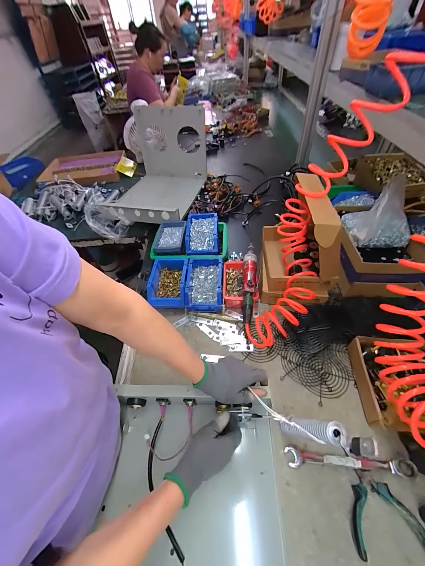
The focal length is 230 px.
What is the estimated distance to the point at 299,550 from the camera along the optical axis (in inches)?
14.42

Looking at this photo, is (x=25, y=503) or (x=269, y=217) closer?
(x=25, y=503)

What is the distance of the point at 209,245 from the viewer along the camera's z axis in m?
0.72

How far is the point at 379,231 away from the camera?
1.979ft

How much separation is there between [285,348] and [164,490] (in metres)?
0.37

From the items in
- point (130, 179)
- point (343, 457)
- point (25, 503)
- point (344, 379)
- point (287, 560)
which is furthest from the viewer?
point (130, 179)

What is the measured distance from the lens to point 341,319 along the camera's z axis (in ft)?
1.89

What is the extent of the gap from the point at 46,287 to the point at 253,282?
465mm

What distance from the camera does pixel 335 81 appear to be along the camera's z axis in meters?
0.73

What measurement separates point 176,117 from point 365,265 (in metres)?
0.97

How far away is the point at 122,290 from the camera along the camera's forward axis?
32.7 cm

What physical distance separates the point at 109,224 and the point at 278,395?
2.798 feet

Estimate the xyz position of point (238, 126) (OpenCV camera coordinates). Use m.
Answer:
(0.181, -1.096, 1.588)

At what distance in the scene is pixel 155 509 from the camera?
30.6cm

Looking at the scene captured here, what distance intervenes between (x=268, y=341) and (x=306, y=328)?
11.4 centimetres

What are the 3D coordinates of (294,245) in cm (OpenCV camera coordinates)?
(22.0, -10.1, 61.4)

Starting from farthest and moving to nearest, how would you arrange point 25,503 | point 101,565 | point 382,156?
1. point 382,156
2. point 101,565
3. point 25,503

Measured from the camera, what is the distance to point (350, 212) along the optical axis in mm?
691

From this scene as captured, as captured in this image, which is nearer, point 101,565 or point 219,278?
point 101,565

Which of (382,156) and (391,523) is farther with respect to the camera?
(382,156)

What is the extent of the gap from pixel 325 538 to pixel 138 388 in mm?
403

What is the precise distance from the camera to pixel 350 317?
0.57 metres

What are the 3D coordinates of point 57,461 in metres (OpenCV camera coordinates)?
(-0.151, 0.174, 0.221)
